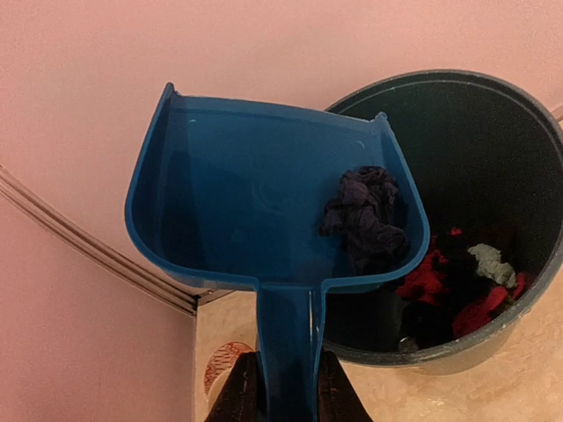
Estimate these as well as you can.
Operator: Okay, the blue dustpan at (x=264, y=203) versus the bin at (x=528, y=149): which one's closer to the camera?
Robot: blue dustpan
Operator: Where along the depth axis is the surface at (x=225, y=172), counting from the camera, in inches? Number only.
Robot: 5.4
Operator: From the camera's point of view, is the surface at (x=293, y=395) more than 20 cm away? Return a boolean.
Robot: false
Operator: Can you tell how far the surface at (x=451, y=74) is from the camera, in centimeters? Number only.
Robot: 22.3
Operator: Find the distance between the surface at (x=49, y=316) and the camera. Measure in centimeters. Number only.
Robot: 39.2
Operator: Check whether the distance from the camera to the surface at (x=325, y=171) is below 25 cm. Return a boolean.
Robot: true
